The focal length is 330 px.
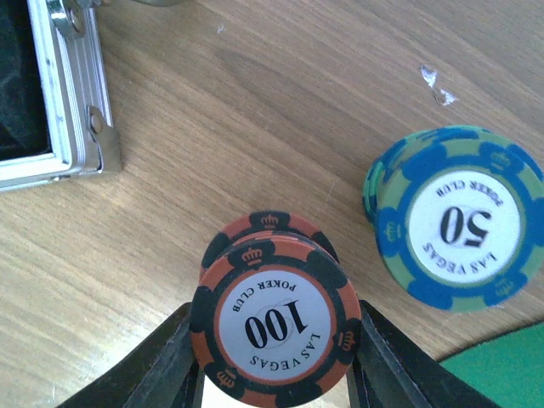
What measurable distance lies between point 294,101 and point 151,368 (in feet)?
0.302

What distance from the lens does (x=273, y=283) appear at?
0.077m

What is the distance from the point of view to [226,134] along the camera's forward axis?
11.7 centimetres

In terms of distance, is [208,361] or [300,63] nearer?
[208,361]

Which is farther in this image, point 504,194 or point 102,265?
point 102,265

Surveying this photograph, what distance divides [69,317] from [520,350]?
0.538ft

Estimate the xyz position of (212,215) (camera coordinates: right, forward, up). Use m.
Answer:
(-0.021, 0.118, -0.004)

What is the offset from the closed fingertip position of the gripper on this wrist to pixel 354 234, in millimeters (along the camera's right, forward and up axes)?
(29, 23, 23)

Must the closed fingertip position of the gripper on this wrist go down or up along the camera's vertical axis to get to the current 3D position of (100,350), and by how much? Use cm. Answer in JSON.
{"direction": "down", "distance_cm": 2.0}

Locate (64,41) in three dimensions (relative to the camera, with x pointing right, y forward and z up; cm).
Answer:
(-5.7, 8.9, 4.5)

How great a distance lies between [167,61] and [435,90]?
0.312 ft

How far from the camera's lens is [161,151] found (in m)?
0.117

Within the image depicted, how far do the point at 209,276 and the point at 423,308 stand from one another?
85mm

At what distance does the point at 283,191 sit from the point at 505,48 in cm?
9.4

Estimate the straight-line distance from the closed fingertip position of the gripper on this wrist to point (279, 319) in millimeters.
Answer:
19

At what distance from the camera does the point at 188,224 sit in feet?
0.387

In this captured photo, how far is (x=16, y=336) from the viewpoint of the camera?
11.8 cm

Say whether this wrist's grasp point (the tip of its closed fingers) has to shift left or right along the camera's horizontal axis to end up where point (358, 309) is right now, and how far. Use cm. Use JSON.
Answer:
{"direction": "right", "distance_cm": 2.0}

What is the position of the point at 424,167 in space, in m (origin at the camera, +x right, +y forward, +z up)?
(0.034, 0.075, 0.008)

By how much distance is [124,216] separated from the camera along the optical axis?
117 millimetres

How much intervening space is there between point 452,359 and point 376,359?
70 millimetres

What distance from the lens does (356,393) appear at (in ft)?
0.277

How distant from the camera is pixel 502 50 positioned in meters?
0.117

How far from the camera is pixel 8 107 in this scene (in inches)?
3.09

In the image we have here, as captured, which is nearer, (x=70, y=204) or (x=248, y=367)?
(x=248, y=367)
